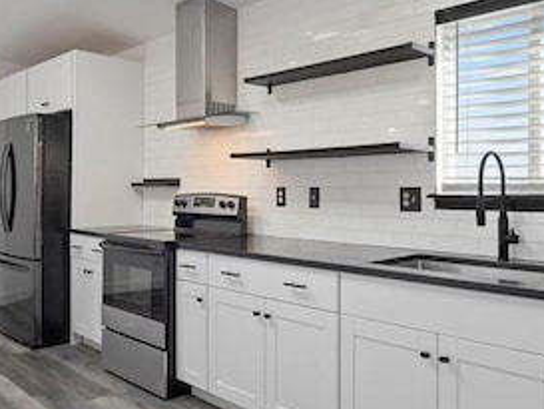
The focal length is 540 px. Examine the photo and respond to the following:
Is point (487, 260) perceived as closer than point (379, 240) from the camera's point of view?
Yes

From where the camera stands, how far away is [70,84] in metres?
4.29

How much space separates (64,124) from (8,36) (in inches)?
52.8

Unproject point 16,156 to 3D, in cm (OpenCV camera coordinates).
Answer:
(-206, -40, 449)

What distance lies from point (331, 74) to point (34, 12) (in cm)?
271

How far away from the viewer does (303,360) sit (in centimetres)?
245

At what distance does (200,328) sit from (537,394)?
70.5 inches

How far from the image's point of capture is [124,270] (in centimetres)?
355

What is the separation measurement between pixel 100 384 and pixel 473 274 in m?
2.39

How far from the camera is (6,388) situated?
11.2 ft

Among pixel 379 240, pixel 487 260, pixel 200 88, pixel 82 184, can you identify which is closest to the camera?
pixel 487 260

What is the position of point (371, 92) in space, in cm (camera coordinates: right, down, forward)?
(56, -63, 298)

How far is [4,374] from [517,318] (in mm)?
3285

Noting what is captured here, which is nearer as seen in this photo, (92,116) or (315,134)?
(315,134)

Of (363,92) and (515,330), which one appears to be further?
(363,92)

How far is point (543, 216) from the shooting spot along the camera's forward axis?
2.31 meters

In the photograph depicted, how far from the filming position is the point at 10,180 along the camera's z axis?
179 inches

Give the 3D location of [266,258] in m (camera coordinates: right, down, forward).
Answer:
(-0.02, 0.25, 2.58)

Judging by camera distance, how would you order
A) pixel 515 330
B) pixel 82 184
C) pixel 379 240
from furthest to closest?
pixel 82 184 → pixel 379 240 → pixel 515 330

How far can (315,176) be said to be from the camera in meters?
3.27

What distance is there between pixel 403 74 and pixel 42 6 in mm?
3009

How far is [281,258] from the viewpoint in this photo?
2.50 meters

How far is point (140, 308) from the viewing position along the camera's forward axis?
133 inches
